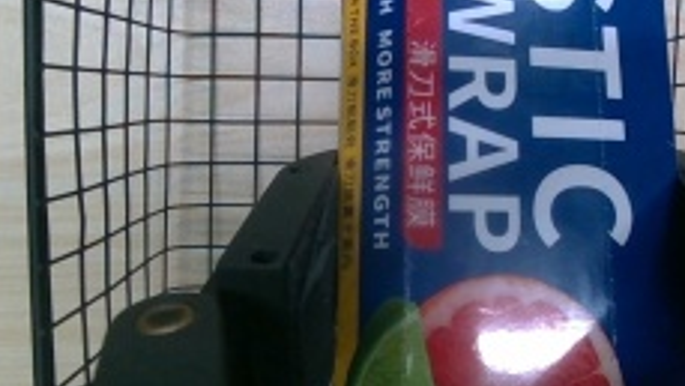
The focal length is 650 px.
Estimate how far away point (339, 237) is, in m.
0.09
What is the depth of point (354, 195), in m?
0.09
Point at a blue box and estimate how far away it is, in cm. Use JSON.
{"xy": [510, 172], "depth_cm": 8.5}
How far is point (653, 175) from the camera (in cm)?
8.8
